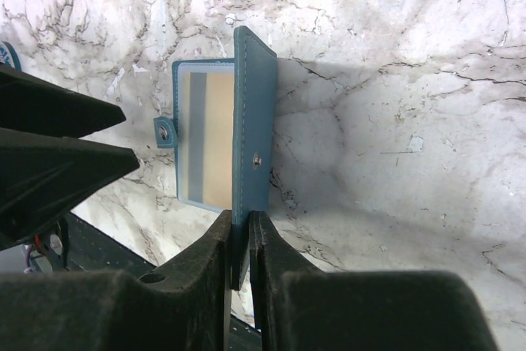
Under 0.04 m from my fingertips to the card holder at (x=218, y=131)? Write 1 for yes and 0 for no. 0
